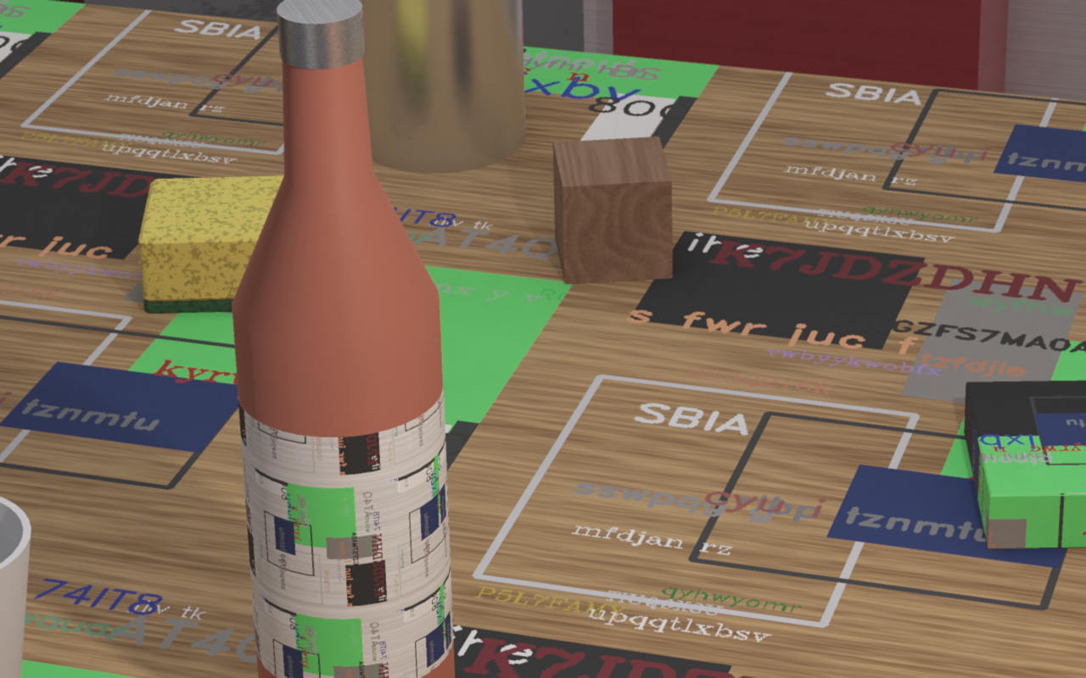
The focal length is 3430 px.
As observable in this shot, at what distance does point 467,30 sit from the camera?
1770 mm

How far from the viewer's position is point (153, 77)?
192.8 cm

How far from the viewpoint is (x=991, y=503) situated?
1438 mm

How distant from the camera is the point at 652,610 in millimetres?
1411

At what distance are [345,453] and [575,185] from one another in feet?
1.452

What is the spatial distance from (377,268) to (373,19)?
57.1 centimetres

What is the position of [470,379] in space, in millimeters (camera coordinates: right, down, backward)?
(-34, 19, -1596)

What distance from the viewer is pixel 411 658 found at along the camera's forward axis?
1.289m

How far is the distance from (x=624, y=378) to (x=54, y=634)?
32.0cm

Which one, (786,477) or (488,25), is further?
(488,25)

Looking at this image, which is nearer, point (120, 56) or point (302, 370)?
point (302, 370)

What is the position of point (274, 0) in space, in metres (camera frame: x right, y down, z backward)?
(-0.291, -0.368, -3.724)

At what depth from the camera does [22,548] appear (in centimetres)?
131.1

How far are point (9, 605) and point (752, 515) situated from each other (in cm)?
33.9

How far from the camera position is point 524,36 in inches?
142.40

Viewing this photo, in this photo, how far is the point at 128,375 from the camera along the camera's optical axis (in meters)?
1.606

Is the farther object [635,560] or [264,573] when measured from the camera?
[635,560]
